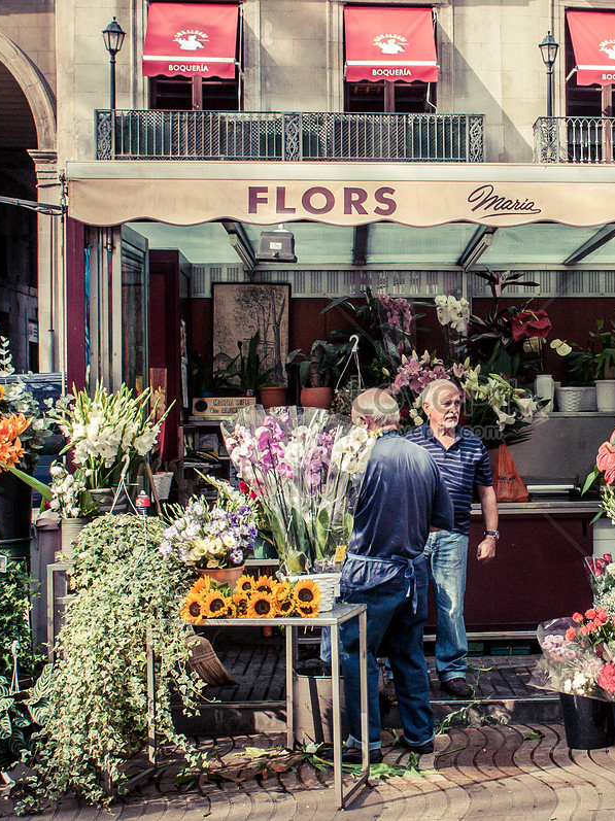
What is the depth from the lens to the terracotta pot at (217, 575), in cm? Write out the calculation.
Opposite edges: (197, 570), (244, 568)
Physical size across the line of sight ≈ 22.7 cm
Size in pixels = √((244 − 197)² + (570 − 568)²) = 47 px
Focal length ≈ 960 px
Distance = focal length × physical size / size in pixels = 960 × 22.7 / 47 = 463.7 cm
